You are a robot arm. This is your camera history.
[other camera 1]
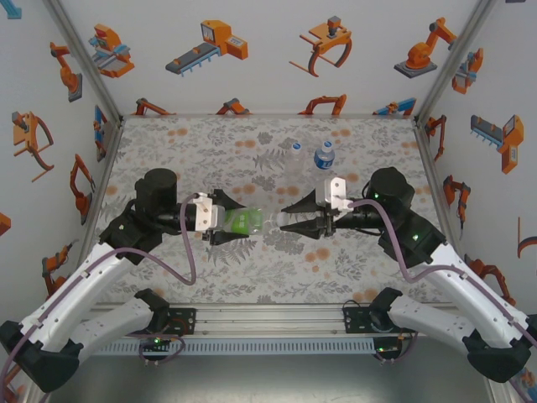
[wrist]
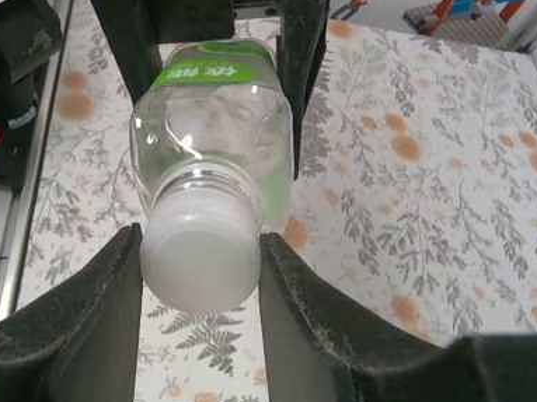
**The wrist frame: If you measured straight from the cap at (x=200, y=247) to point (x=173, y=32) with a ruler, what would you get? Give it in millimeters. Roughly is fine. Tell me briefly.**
The distance is about 147 mm.

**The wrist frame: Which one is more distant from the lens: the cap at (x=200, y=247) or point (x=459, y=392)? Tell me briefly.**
The cap at (x=200, y=247) is more distant.

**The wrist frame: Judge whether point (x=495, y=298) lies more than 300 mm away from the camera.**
yes

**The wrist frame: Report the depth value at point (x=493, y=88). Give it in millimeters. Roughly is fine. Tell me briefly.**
837 mm or so.

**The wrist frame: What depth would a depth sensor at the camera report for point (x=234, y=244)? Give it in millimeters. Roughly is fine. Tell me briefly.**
Close to 144 mm.

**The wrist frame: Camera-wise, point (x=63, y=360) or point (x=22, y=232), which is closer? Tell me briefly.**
Point (x=63, y=360), I think.

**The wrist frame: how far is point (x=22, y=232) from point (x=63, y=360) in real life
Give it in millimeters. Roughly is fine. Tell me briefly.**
Roughly 476 mm in a straight line.

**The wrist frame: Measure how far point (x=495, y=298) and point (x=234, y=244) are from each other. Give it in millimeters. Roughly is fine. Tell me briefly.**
It's about 551 mm.

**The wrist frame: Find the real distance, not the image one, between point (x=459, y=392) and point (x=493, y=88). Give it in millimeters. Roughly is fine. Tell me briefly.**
That's roughly 873 mm.

